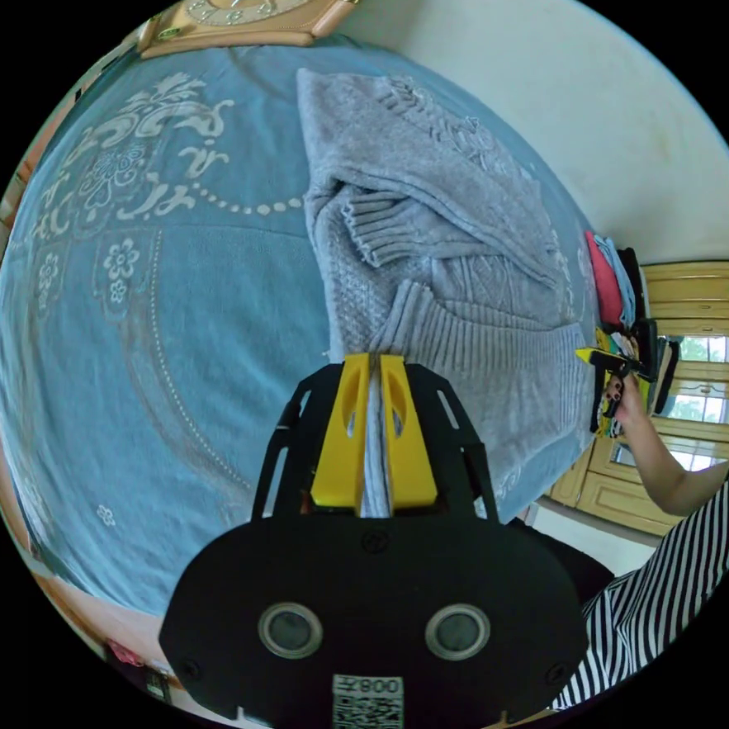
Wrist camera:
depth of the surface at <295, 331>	20.7 cm
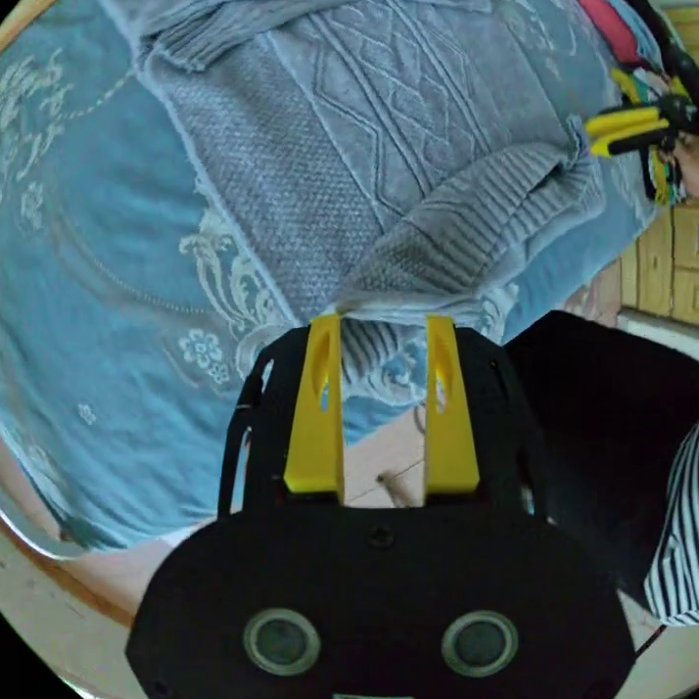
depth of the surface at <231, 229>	24.6 cm
